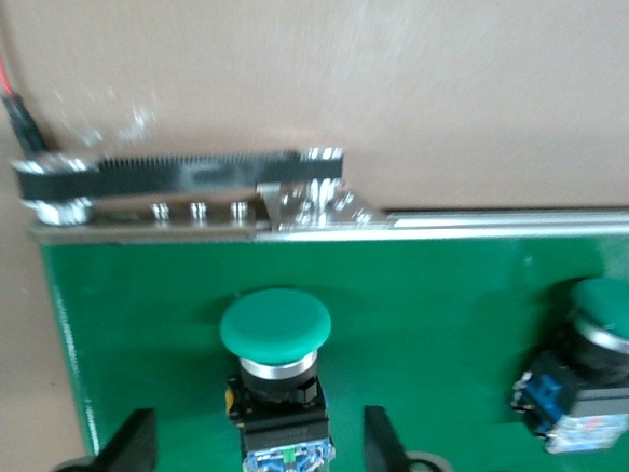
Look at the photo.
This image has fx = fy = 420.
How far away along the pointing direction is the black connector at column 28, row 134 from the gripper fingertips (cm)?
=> About 3.3 cm, forward only.
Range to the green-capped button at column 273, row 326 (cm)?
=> I'd estimate 15.3 cm.
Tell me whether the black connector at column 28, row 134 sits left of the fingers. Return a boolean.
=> true
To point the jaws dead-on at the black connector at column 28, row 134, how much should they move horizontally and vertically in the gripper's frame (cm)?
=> Move 10.6 cm left and 11.8 cm up.
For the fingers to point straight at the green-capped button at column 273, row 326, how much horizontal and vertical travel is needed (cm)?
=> Translate 0.5 cm right and 4.0 cm up.
